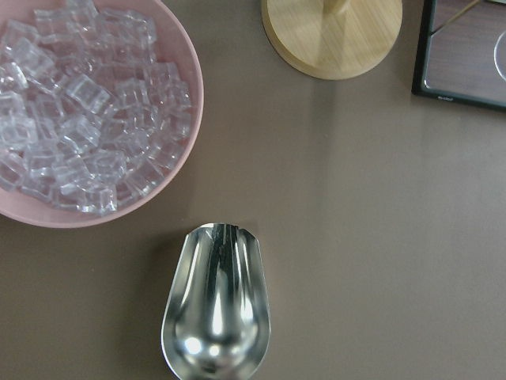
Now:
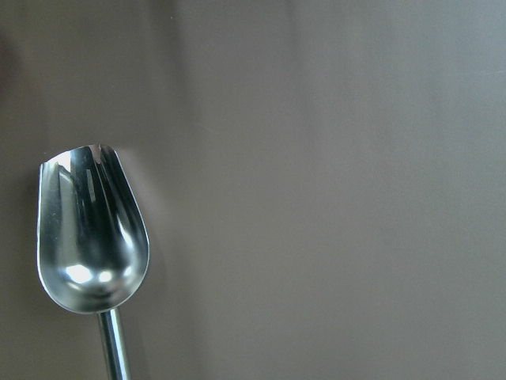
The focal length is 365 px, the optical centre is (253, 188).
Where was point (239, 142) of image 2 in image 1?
[355, 254]
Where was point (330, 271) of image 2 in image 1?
out of view
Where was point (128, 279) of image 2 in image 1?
[236, 358]
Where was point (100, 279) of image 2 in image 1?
[210, 352]
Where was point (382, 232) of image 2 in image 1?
[455, 366]
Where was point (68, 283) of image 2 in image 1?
[182, 351]
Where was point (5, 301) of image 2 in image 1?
[99, 344]
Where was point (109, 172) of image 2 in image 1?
[247, 254]
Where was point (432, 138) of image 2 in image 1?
out of view
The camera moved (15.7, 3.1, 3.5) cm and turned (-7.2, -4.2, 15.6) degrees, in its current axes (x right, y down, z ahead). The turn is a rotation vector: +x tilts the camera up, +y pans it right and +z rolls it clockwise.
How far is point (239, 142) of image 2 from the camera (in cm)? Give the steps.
Match in image 1: (355, 254)
Lens distortion: small
With the camera's turn undone = (355, 254) rotated by (7.2, 4.2, -15.6) degrees = (391, 175)
Disparity in x = 391 - 239 = 152 px
Pixels from centre = 391 - 253 = 138 px
Depth = (focal length × move right - pixels from centre × move ahead) / disparity = (365 × 15.7 - 138 × 3.5) / 152 = (5730.5 - 483) / 152 = 5247.5 / 152 = 34.5 cm
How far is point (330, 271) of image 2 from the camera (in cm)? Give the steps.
Match in image 1: out of view, so can't triangulate
Estimated depth ≈ 35.6 cm
